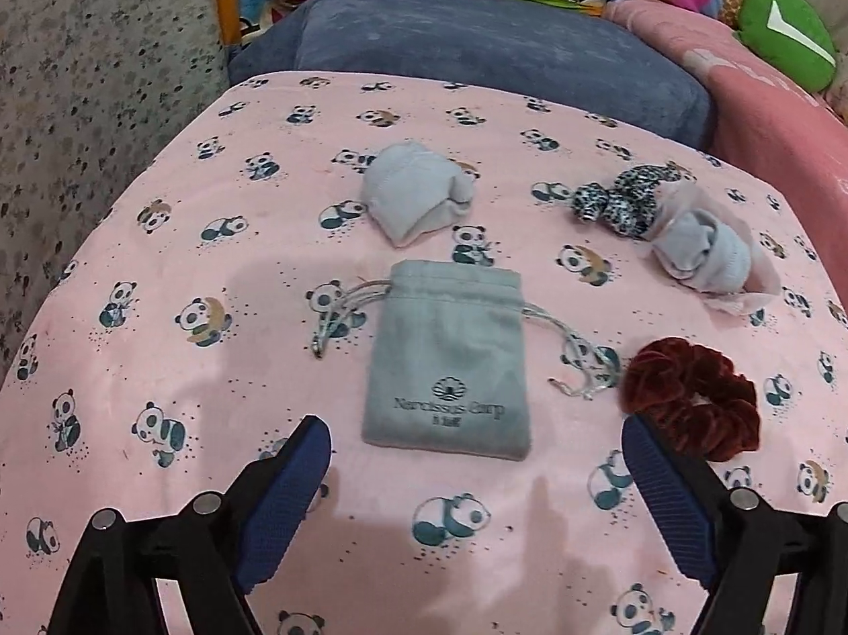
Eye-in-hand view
Suppose the rolled grey sock at (414,194) stays put and the dark red velvet scrunchie gets nudged away from it. Seen from the camera, does the dark red velvet scrunchie slide left or right?
right

Would a person facing the camera need to reach to their right to get the dark red velvet scrunchie?
no

